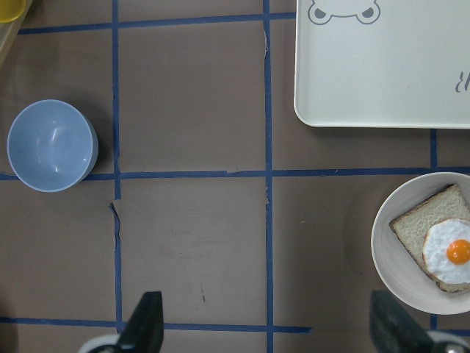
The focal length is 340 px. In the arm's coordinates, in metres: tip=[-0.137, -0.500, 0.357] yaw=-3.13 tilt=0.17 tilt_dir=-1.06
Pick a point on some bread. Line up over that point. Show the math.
Bread: pixel (448, 204)
Where the gripper would land: (267, 224)
Error right in the image ≈ 0.255 m
Error up in the image ≈ 0.028 m
Image right, in the arm's axes = (cos(yaw), sin(yaw)) = (cos(-3.13), sin(-3.13)) = (-1.000, -0.012)
Image up, in the arm's axes = (-sin(yaw), cos(yaw)) = (0.012, -1.000)
Move = error right * image right + error up * image up = 0.255 * (-1.000, -0.012) + 0.028 * (0.012, -1.000) = (-0.255, -0.031) m
Target = tip + move = (-0.137, -0.500) + (-0.255, -0.031) = (-0.392, -0.531) m
Length of the move = sqrt((-0.255)^2 + (-0.031)^2) = 0.257 m
Lined up before moving (within 0.02 m)? 0.257 >= 0.02, so no
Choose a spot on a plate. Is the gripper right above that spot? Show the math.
Plate: pixel (400, 273)
Where the gripper would land: (267, 224)
Error right in the image ≈ 0.194 m
Error up in the image ≈ -0.074 m
Image right, in the arm's axes = (cos(yaw), sin(yaw)) = (cos(-3.13), sin(-3.13)) = (-1.000, -0.012)
Image up, in the arm's axes = (-sin(yaw), cos(yaw)) = (0.012, -1.000)
Move = error right * image right + error up * image up = 0.194 * (-1.000, -0.012) + (-0.074) * (0.012, -1.000) = (-0.195, 0.072) m
Target = tip + move = (-0.137, -0.500) + (-0.195, 0.072) = (-0.332, -0.428) m
Length of the move = sqrt((-0.195)^2 + 0.072^2) = 0.208 m
Lined up (within 0.02 m)? 0.208 >= 0.02, so no
